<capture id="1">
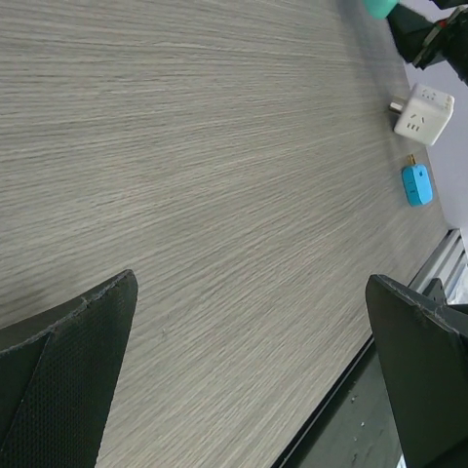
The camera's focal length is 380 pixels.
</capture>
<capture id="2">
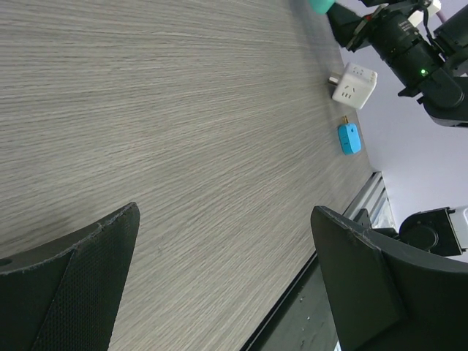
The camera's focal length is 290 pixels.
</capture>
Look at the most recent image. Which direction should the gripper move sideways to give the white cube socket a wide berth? Left
